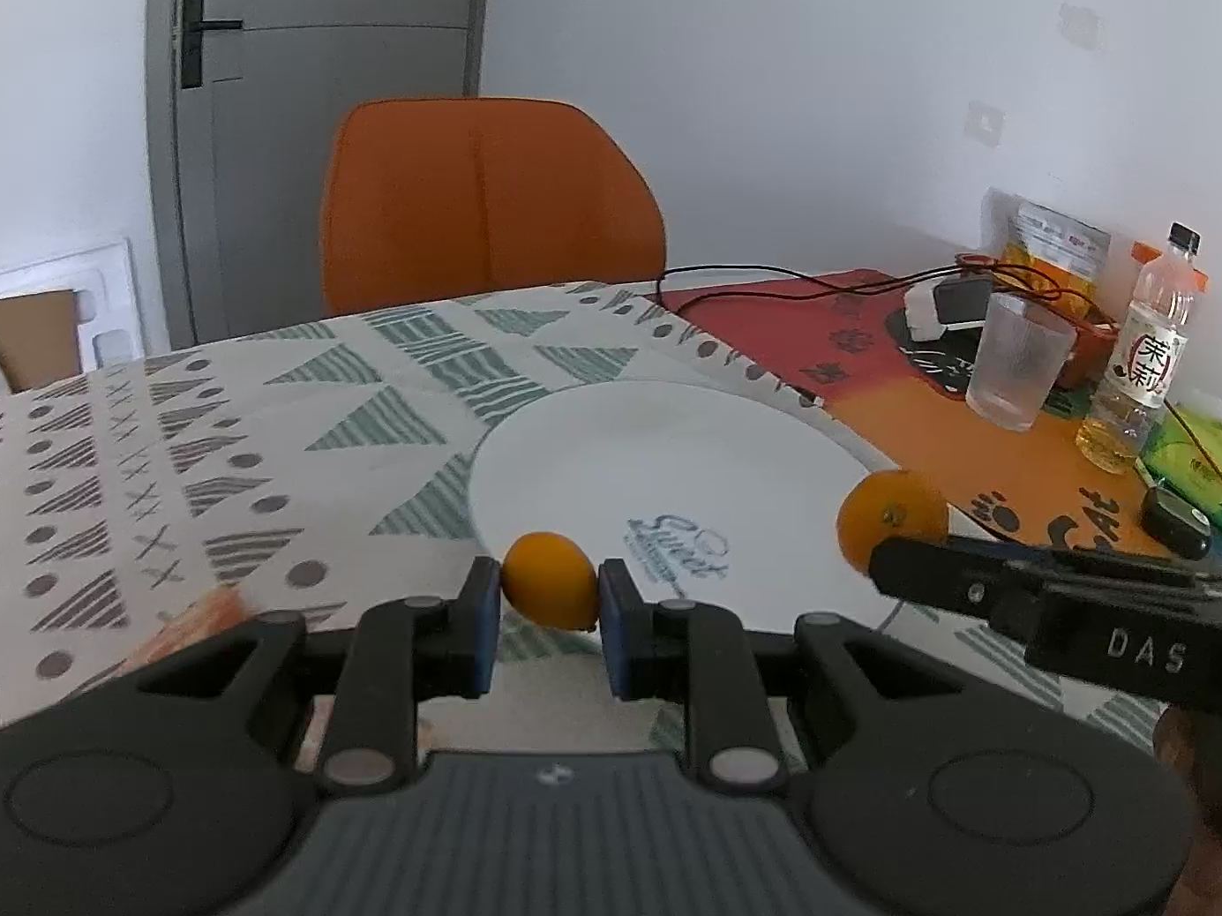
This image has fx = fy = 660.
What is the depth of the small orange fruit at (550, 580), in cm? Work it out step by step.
Actual size: about 2.1 cm
Edge pixels: (550, 532), (550, 627)
Size in pixels = 627 - 532 = 95 px
Distance = focal length * actual size / size in pixels = 660 * 2.1 / 95 = 14.6 cm
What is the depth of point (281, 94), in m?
1.351
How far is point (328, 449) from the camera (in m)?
0.348
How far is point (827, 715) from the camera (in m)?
0.074
